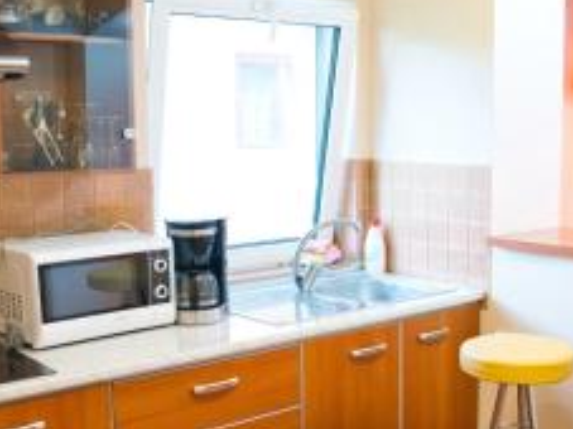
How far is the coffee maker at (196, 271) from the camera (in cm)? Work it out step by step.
Opposite edges: (197, 218), (202, 324)
True span ≈ 34.2 cm
Apparent span = √((202 − 197)² + (324 − 218)²) = 106 px
Focal length ≈ 900 px
Depth = focal length × true span ÷ apparent span = 900 × 34.2 ÷ 106 = 290.4 cm
